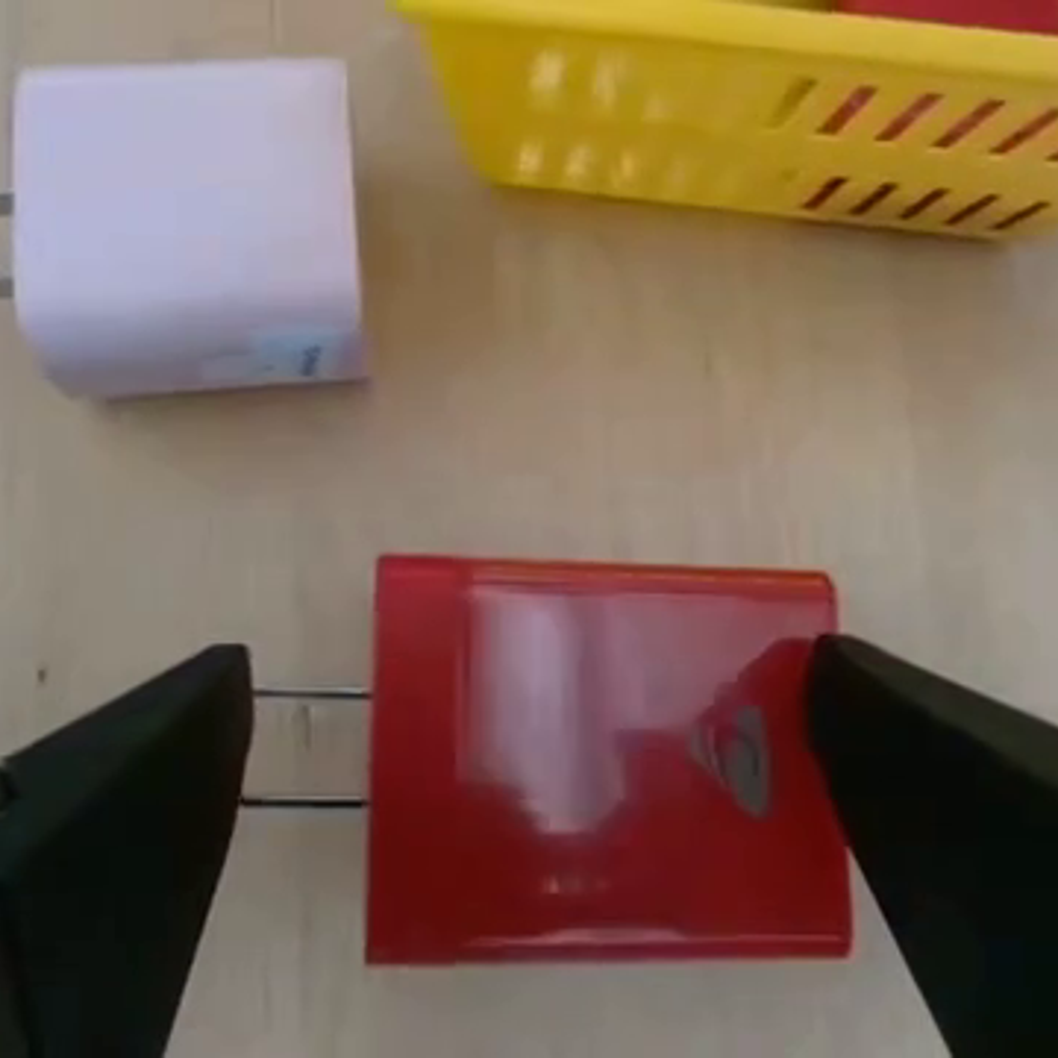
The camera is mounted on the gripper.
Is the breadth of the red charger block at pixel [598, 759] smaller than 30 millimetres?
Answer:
no
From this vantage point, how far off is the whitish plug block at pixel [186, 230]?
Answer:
112 millimetres
